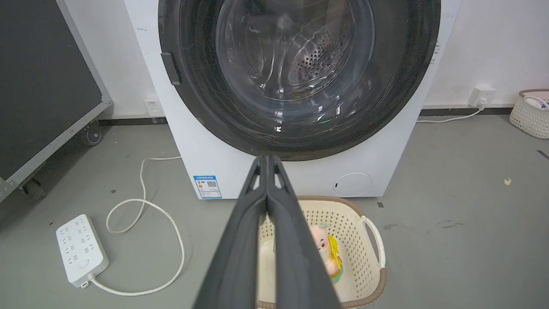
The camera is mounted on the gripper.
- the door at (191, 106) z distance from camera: 45 cm
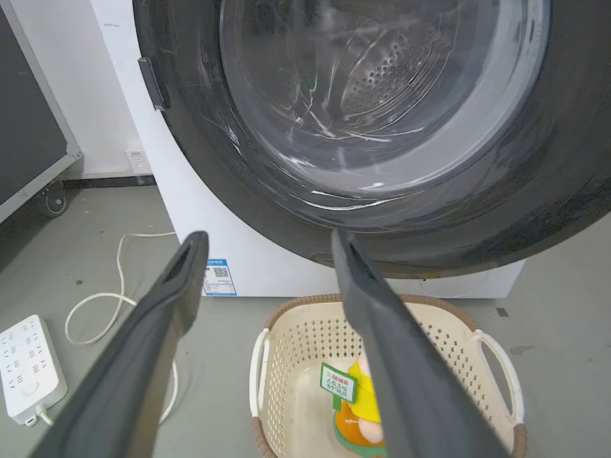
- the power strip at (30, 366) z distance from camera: 55 cm
